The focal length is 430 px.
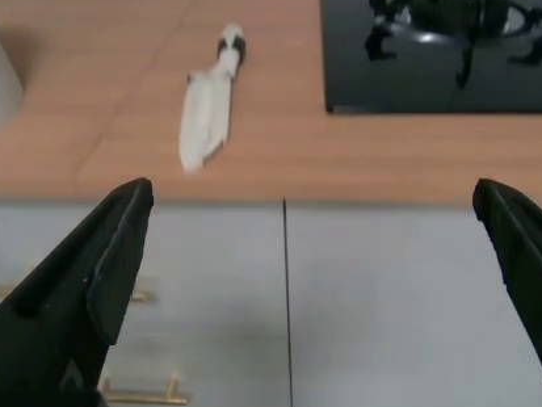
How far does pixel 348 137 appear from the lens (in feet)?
1.172

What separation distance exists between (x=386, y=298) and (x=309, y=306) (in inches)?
3.17

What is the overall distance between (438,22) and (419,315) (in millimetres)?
332

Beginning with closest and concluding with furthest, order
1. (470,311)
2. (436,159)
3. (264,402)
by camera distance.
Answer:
(436,159) → (470,311) → (264,402)

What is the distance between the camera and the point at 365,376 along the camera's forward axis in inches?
21.22

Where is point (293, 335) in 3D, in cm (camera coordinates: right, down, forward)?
(2.7, 15.1, 49.3)

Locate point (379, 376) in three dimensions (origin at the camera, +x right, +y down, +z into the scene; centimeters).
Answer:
(13.7, 21.6, 53.5)

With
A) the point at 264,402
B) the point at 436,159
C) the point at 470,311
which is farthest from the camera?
the point at 264,402

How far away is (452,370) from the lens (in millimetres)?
511

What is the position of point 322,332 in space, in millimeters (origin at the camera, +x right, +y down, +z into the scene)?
(59, 146, 485)

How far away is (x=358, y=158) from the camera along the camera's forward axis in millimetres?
341

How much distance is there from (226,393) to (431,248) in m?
0.383

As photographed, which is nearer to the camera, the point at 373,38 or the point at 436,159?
the point at 436,159

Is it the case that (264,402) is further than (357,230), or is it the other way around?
(264,402)

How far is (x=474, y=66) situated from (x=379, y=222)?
205mm

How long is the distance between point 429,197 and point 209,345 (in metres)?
0.328

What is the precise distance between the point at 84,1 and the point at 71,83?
250mm

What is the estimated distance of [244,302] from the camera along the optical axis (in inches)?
17.99

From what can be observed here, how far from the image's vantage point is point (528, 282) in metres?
0.096

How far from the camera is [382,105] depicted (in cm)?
38.2

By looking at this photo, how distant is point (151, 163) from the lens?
347 millimetres

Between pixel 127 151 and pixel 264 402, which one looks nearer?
pixel 127 151

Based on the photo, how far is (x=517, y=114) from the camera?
36.7 cm
